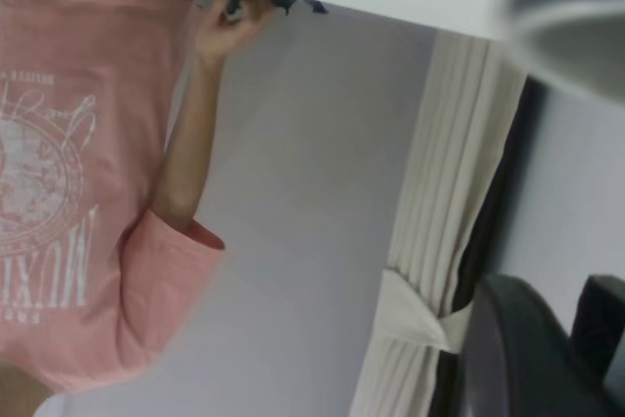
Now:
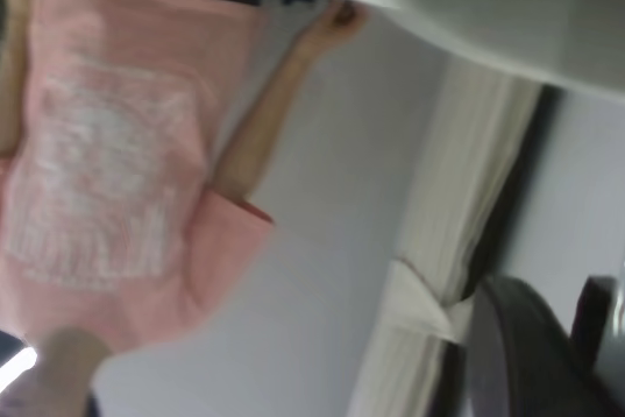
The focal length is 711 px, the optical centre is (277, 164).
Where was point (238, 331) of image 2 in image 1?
[228, 348]
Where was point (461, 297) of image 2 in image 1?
[454, 308]
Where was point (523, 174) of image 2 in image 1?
[513, 177]
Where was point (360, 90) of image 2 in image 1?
[342, 96]
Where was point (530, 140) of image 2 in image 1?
[519, 142]
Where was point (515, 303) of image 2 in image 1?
on the gripper
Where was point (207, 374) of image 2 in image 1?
[198, 394]
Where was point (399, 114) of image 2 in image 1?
[383, 120]
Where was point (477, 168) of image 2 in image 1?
[467, 173]
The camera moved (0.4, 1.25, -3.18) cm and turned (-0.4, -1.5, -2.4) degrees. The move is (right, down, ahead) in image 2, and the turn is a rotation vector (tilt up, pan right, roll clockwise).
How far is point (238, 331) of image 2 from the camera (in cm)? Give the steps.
Match in image 1: (228, 348)
Lens distortion: small
With the camera's turn undone = (228, 348) rotated by (0.4, 1.5, 2.4) degrees = (239, 341)
Shift in y = 341 - 331 = 10 px
Pixels from centre = 341 - 164 = 177 px
Depth = (focal length * move down - pixels from centre * move ahead) / shift = (711 * 1.25 - 177 * (-3.18)) / 10 = (888.75 - (-562.86)) / 10 = 1451.61 / 10 = 145.2 cm
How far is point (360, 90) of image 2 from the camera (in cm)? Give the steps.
Match in image 1: (342, 96)
Lens distortion: small
With the camera's turn undone = (342, 96) rotated by (0.4, 1.5, 2.4) degrees = (364, 94)
Shift in x = 364 - 360 = 4 px, too small to triangulate
Depth ~ 144.3 cm
